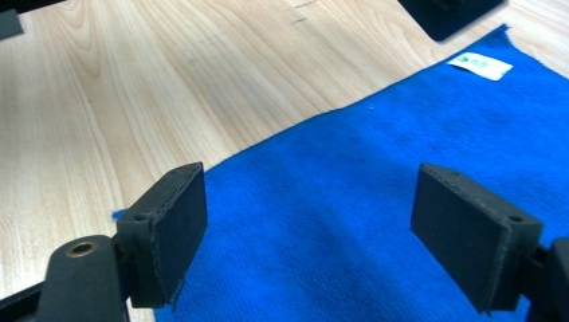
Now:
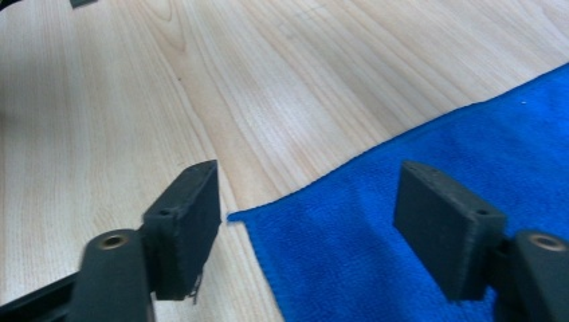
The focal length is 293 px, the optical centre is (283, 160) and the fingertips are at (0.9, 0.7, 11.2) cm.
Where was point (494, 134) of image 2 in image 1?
[341, 134]
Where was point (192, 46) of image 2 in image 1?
[106, 71]
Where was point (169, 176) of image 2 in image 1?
[70, 184]
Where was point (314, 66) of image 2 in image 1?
[208, 85]
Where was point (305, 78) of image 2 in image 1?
[198, 96]
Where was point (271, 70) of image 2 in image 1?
[171, 90]
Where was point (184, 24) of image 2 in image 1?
[101, 53]
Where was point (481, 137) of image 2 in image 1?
[330, 137]
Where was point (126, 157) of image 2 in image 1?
[33, 171]
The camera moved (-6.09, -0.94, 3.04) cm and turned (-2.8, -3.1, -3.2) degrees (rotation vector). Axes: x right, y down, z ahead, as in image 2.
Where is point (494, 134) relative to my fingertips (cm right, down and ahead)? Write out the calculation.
Same point in image 1: (341, 134)
Lens distortion: small
Corrected for the turn = (341, 134) rotated by (2.8, 3.1, 3.2) degrees = (360, 123)
Disparity in x = 360 - 494 = -134 px
Pixels from centre = 360 - 283 = 77 px
Depth = (focal length * move right - pixels from centre * move ahead) / disparity = (293 * (-6.09) - 77 * 3.04) / (-134) = (-1784.37 - 234.08) / (-134) = -2018.45 / (-134) = 15.1 cm
Right of the camera = (x - centre x) * depth / focal length = (494 - 283) * 15.1 / 293 = 10.9 cm
Down from the camera = (y - centre y) * depth / focal length = (134 - 160) * 15.1 / 293 = -1.3 cm
From the fingertips = (right, down, depth) - fingertips = (10.9, -1.3, 15.1) - (0.9, 0.7, 11.2) = (10.0, -2.0, 3.9) cm
Between the fingers? no
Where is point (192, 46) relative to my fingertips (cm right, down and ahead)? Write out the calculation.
Same point in image 1: (106, 71)
Lens distortion: small
Corrected for the turn = (106, 71) rotated by (2.8, 3.1, 3.2) degrees = (130, 49)
Disparity in x = 130 - 192 = -62 px
Pixels from centre = 130 - 283 = -153 px
Depth = (focal length * move right - pixels from centre * move ahead) / disparity = (293 * (-6.09) - (-153) * 3.04) / (-62) = (-1784.37 - (-465.12)) / (-62) = -1319.25 / (-62) = 21.3 cm
Right of the camera = (x - centre x) * depth / focal length = (192 - 283) * 21.3 / 293 = -6.6 cm
Down from the camera = (y - centre y) * depth / focal length = (46 - 160) * 21.3 / 293 = -8.3 cm
From the fingertips = (right, down, depth) - fingertips = (-6.6, -8.3, 21.3) - (0.9, 0.7, 11.2) = (-7.5, -9.0, 10.1) cm
Between the fingers? no
